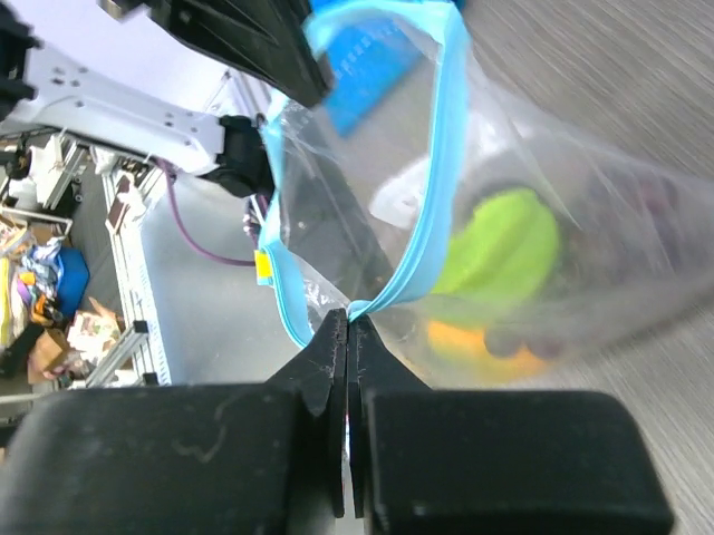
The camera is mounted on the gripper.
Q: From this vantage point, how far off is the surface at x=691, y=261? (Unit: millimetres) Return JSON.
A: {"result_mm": 341}
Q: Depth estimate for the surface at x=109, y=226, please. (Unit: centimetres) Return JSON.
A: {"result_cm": 105.2}
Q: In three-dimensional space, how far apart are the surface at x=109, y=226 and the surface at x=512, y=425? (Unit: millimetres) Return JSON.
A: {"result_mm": 1195}
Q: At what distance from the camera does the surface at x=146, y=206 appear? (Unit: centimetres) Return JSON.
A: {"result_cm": 94.8}
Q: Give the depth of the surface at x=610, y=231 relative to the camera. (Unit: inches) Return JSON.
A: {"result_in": 14.9}
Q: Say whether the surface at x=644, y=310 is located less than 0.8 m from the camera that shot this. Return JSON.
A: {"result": true}
